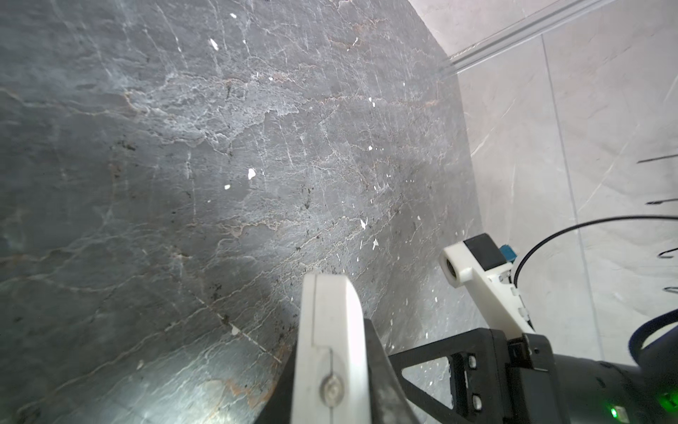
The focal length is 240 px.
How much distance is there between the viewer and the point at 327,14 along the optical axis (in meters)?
0.22

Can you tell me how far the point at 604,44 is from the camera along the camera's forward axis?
0.50 metres

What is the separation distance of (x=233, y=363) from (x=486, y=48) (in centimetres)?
79.6

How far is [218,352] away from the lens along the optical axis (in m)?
0.11

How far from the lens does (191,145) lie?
117 millimetres

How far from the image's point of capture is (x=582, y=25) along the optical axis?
0.52 m

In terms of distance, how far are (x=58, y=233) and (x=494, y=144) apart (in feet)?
2.53

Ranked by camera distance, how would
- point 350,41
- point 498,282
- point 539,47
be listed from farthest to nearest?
point 539,47
point 350,41
point 498,282

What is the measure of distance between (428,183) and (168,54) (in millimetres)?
326

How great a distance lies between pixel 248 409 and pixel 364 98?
0.25 meters

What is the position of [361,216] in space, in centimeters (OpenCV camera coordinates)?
(2.0, 1.3, 21.6)

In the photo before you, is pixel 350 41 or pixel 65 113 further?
pixel 350 41

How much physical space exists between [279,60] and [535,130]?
0.67m

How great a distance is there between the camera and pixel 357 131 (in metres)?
0.23

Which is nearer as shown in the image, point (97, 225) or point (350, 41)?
point (97, 225)

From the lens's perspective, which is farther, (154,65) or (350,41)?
(350,41)

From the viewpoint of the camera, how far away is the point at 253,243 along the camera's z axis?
13.4 cm

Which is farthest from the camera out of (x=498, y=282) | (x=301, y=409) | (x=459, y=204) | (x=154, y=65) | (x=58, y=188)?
(x=459, y=204)

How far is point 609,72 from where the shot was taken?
0.50 meters

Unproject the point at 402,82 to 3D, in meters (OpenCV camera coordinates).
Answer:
(0.090, -0.156, 0.334)

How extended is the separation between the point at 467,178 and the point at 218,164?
56.1 centimetres

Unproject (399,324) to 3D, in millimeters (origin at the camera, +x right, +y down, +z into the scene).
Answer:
(62, 117, 241)

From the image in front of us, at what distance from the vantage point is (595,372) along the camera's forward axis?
0.16 meters
